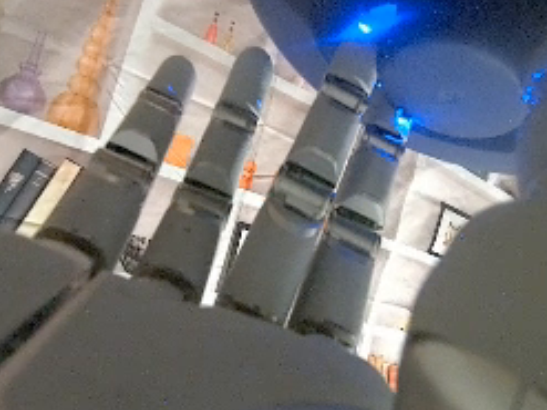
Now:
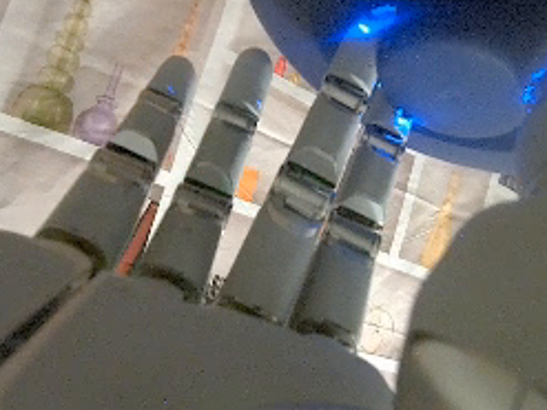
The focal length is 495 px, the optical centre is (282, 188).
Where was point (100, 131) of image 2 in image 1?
[24, 98]
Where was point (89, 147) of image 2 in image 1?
[14, 114]
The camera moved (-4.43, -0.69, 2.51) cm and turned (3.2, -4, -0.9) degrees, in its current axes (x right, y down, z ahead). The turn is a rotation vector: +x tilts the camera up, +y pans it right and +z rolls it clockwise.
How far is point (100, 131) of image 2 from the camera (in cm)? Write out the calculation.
Same point in image 1: (24, 98)
Lens distortion: small, but non-square pixels can throw off triangulation
Depth ≈ 55.1 cm
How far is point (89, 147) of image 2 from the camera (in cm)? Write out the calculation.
Same point in image 1: (14, 114)
Lens distortion: small, but non-square pixels can throw off triangulation
Depth ≈ 54.7 cm
